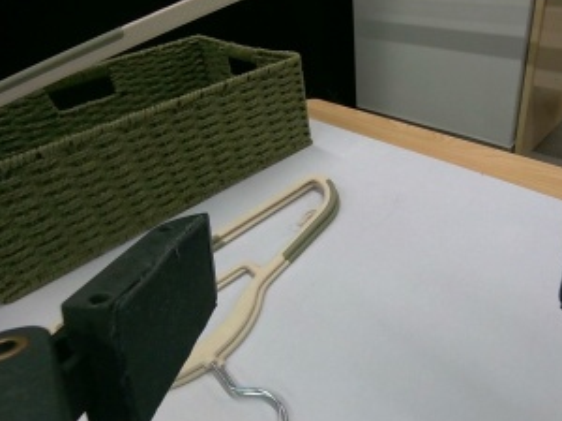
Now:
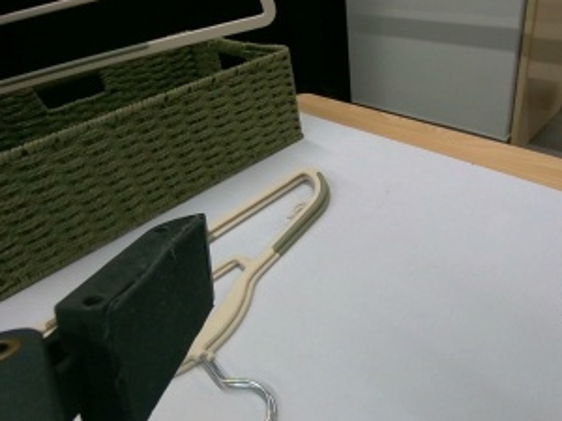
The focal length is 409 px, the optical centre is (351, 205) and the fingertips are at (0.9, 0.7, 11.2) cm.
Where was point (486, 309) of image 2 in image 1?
[493, 320]
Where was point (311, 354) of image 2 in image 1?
[322, 363]
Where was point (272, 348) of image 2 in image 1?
[283, 357]
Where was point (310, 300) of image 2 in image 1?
[320, 308]
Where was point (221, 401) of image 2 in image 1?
[233, 409]
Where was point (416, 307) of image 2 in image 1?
[425, 317]
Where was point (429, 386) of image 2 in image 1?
[437, 396]
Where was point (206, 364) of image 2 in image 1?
[217, 371]
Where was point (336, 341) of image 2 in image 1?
[346, 350]
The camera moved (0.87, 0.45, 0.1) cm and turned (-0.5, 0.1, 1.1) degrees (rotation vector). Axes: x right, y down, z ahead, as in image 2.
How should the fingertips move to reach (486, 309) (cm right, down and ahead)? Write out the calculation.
Same point in image 1: (493, 320)
Lens distortion: small
Corrected for the turn = (493, 320) rotated by (0.5, -0.1, -1.1) degrees = (494, 313)
Disparity in x = 494 - 486 = 8 px, too small to triangulate
Depth ≈ 30.0 cm
Right of the camera = (x - centre x) × depth / focal length = (486 - 351) × 30.0 / 409 = 9.9 cm
Down from the camera = (y - centre y) × depth / focal length = (309 - 205) × 30.0 / 409 = 7.6 cm
From the fingertips = (right, down, depth) - fingertips = (9.9, 7.6, 30.0) - (0.9, 0.7, 11.2) = (9.0, 6.9, 18.8) cm
Would the fingertips close on that exact spot? no
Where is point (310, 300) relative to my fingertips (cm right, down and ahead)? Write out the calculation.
Same point in image 1: (320, 308)
Lens distortion: small
Corrected for the turn = (320, 308) rotated by (0.5, -0.1, -1.1) degrees = (321, 305)
Disparity in x = 321 - 310 = 11 px
Pixels from centre = 321 - 351 = -30 px
Depth = (focal length × move right - pixels from centre × move ahead) / disparity = (409 × 0.87 - (-30) × 0.1) / 11 = (355.83 - (-3)) / 11 = 358.83 / 11 = 32.6 cm
Right of the camera = (x - centre x) × depth / focal length = (310 - 351) × 32.6 / 409 = -3.3 cm
Down from the camera = (y - centre y) × depth / focal length = (300 - 205) × 32.6 / 409 = 7.6 cm
From the fingertips = (right, down, depth) - fingertips = (-3.3, 7.6, 32.6) - (0.9, 0.7, 11.2) = (-4.2, 6.9, 21.4) cm
Would the fingertips close on that exact spot? no
